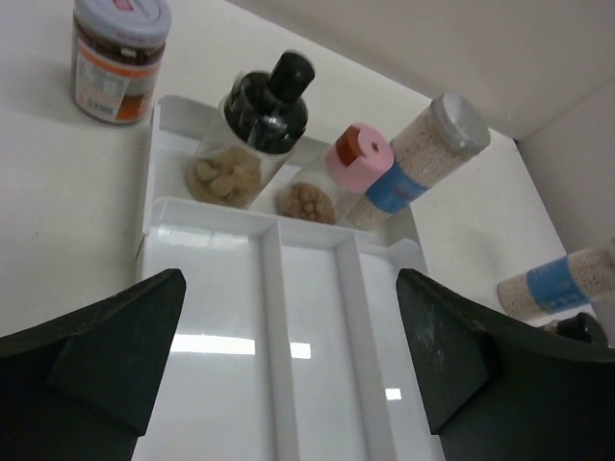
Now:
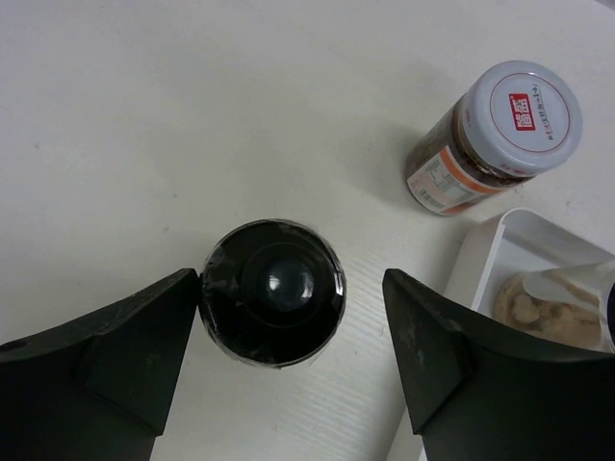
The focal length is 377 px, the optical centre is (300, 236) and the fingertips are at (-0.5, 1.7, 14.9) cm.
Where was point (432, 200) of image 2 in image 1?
[101, 107]
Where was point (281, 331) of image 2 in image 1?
out of view
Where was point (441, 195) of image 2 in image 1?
[103, 96]
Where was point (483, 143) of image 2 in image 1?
[93, 16]
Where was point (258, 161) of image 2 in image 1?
out of view
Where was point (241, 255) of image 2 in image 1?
out of view
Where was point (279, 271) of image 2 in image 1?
out of view
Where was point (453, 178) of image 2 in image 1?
[99, 69]
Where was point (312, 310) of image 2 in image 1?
out of view
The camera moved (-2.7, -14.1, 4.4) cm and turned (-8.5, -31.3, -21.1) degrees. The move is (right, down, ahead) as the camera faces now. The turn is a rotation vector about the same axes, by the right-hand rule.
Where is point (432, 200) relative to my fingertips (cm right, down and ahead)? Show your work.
Same point in image 1: (101, 107)
Lens distortion: small
With the camera's turn undone = (101, 107) rotated by (8.5, 31.3, 21.1) degrees = (381, 30)
Shift in y = 30 − 200 = -170 px
Pixels from centre = 30 − 236 = -206 px
Depth = (focal length × move down − pixels from centre × move ahead) / shift = (377 × (-14.1) − (-206) × 4.4) / (-170) = (-5315.7 − (-906.4)) / (-170) = -4409.3 / (-170) = 25.9 cm
Right of the camera = (x − centre x) × depth / focal length = (432 − 300) × 25.9 / 377 = 9.1 cm
Down from the camera = (y − centre y) × depth / focal length = (200 − 236) × 25.9 / 377 = -2.5 cm
Offset = (right, down, depth) − fingertips = (9.1, -2.5, 25.9) − (-0.5, 1.7, 14.9) = (9.6, -4.2, 11.0) cm
Between the fingers? no
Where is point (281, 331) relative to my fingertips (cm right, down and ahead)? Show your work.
Same point in image 1: out of view, so can't triangulate
Depth ≈ 13.1 cm
Right of the camera = (x − centre x) × depth / focal length = (281 − 300) × 13.1 / 377 = -0.7 cm
Down from the camera = (y − centre y) × depth / focal length = (331 − 236) × 13.1 / 377 = 3.3 cm
Offset = (right, down, depth) − fingertips = (-0.7, 3.3, 13.1) − (-0.5, 1.7, 14.9) = (-0.2, 1.6, -1.8) cm
Between the fingers? yes
